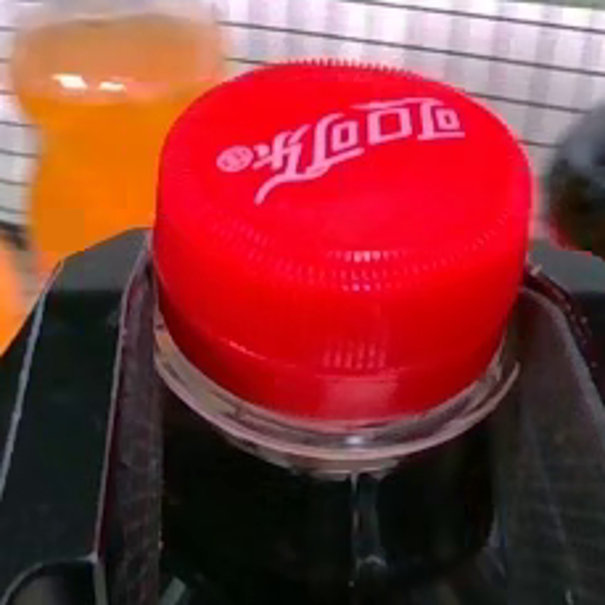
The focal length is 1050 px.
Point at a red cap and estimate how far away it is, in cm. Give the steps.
Pixel: (342, 202)
Edges: (157, 226), (522, 263)
Apparent size = sqrt((522 - 157)^2 + (263 - 226)^2) = 367 px
True size ≈ 2.6 cm
Depth = focal length * true size / apparent size = 1050 * 2.6 / 367 = 7.4 cm
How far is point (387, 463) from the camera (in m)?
0.08
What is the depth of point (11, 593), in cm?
5.8
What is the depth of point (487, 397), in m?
0.08
